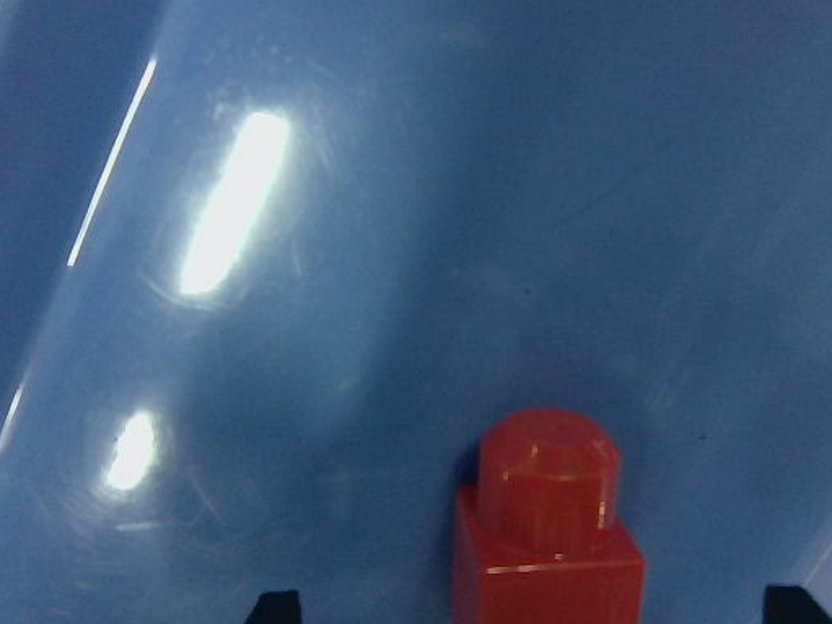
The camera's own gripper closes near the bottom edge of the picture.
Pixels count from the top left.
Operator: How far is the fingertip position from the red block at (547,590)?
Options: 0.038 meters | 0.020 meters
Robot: 0.020 meters
